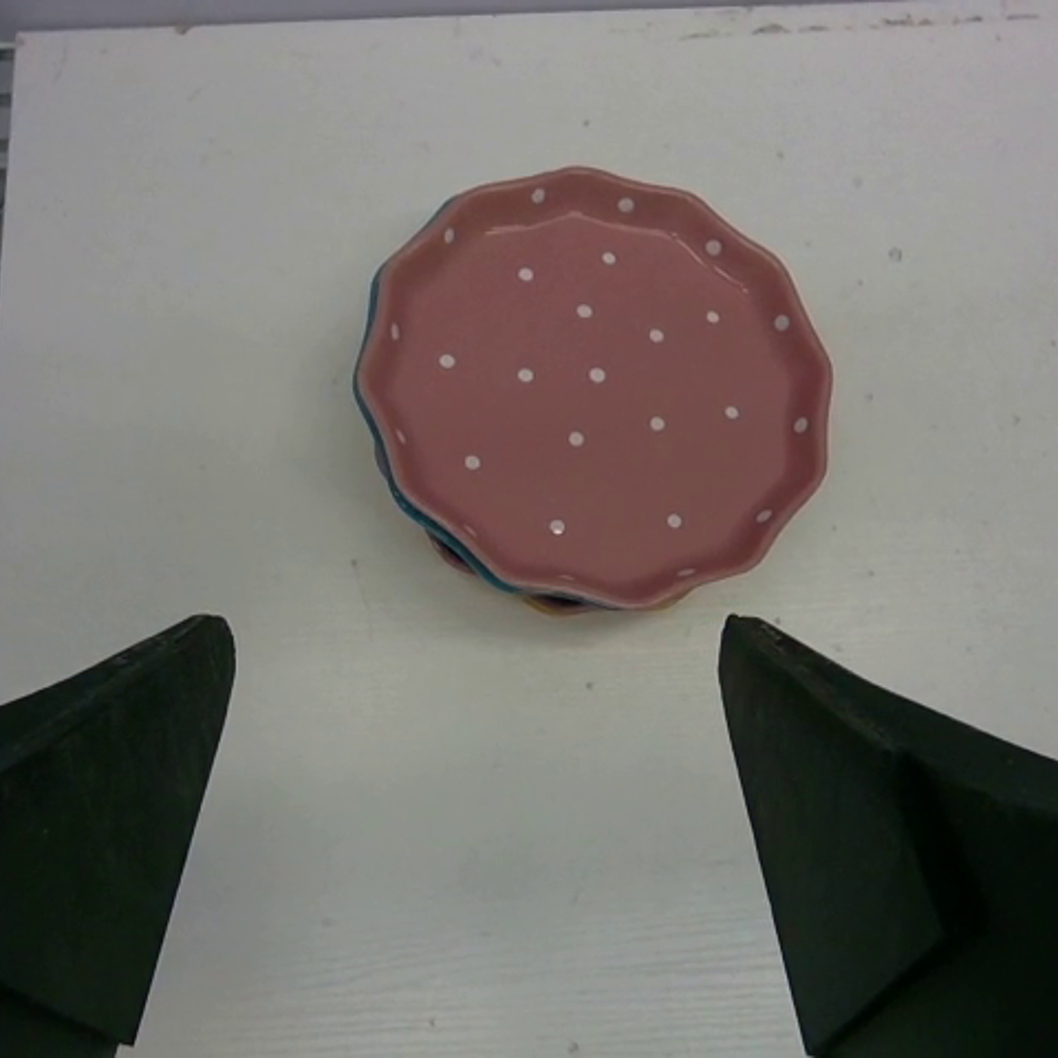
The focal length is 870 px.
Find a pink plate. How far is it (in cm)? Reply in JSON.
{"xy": [596, 380], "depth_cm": 35.9}
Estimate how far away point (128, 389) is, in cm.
42.3
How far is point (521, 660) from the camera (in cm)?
39.7
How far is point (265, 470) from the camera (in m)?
0.415
